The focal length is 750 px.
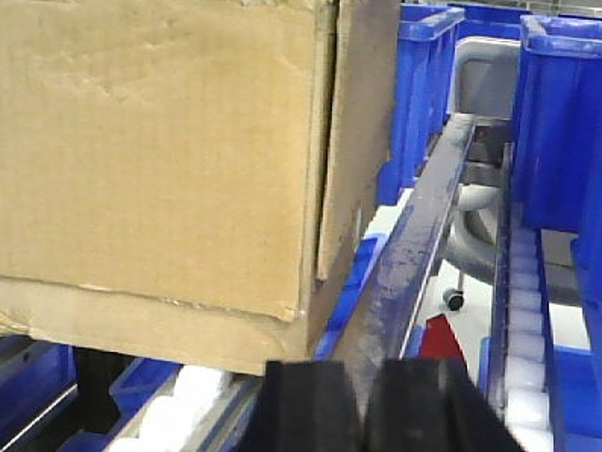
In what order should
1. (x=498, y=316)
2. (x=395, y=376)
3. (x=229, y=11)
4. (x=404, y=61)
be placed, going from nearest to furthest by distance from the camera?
(x=395, y=376) → (x=229, y=11) → (x=498, y=316) → (x=404, y=61)

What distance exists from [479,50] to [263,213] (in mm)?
792

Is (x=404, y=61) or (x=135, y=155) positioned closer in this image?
(x=135, y=155)

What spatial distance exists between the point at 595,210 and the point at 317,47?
31.5 centimetres

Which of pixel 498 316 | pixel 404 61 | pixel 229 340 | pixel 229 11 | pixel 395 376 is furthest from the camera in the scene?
pixel 404 61

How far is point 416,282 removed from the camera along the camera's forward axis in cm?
47.8

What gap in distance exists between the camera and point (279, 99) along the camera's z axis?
33.9 cm

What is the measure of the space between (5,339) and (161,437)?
13.0 centimetres

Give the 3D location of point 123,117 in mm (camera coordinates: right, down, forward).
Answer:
(-84, -52, 365)

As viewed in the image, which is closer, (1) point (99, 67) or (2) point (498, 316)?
(1) point (99, 67)

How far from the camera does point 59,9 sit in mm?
354

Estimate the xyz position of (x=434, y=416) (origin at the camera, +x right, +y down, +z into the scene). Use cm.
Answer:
(1.7, 2.5, 9.7)

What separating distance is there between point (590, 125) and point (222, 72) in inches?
15.28

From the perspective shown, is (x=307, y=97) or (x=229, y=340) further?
(x=229, y=340)

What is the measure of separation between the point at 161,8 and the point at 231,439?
8.11 inches

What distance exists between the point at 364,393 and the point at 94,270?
15.4 cm

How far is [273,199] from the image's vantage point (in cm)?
35.7

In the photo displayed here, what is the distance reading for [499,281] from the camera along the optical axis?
556mm

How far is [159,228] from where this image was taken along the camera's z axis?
379mm

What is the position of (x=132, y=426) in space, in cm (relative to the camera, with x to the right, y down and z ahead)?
(-8.1, 9.8, 37.8)

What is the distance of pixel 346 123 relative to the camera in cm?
36.4

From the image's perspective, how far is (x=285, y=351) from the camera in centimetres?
38.4

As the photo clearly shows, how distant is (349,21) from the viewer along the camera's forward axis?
334 millimetres
